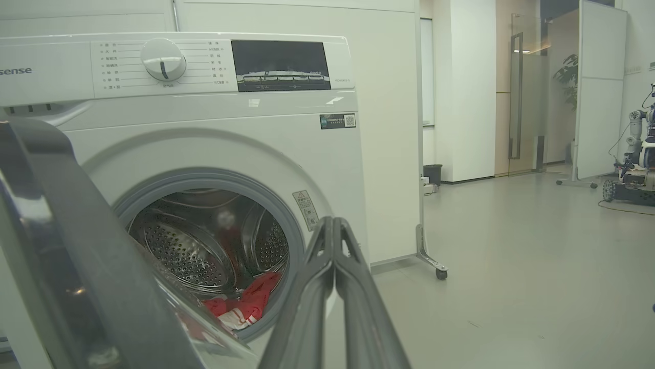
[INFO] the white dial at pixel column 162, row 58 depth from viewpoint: 1 foot
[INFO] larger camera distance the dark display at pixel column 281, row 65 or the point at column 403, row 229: The point at column 403, row 229
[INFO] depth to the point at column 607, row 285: 3 feet
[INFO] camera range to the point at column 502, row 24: 9 feet
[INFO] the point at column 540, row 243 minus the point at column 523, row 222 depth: -1 foot
